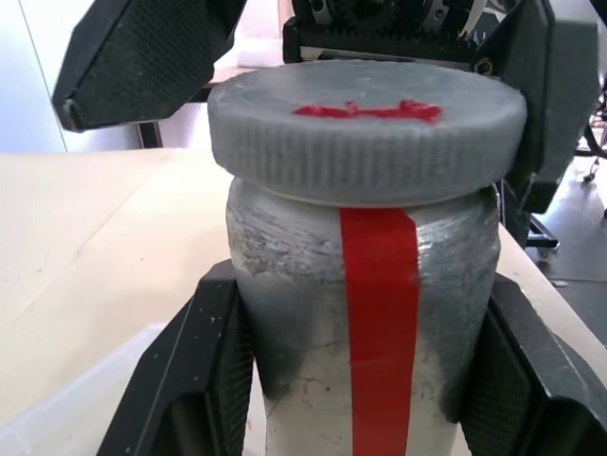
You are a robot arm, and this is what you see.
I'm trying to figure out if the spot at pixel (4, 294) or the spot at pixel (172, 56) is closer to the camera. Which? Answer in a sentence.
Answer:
Between the spot at pixel (4, 294) and the spot at pixel (172, 56), the one that comes first in depth is the spot at pixel (172, 56).
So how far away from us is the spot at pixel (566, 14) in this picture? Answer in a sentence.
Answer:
The spot at pixel (566, 14) has a depth from the camera of 6.5 cm.
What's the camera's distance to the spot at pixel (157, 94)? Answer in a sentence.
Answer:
The camera sees the spot at pixel (157, 94) at a depth of 7.9 cm.
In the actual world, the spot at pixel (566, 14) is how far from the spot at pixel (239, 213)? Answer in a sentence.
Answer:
The segment joining the spot at pixel (566, 14) and the spot at pixel (239, 213) has a length of 6.0 cm.
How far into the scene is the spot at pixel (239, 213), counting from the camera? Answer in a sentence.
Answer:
The distance between the camera and the spot at pixel (239, 213) comes out to 6.5 cm.
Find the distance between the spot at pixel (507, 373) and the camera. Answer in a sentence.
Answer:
The scene depth at the spot at pixel (507, 373) is 6.2 cm.
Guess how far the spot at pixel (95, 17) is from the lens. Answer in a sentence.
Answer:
The camera sees the spot at pixel (95, 17) at a depth of 6.8 cm.
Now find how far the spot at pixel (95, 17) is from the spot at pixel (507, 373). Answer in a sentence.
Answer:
distance from the spot at pixel (507, 373) to the spot at pixel (95, 17) is roughly 8.4 cm
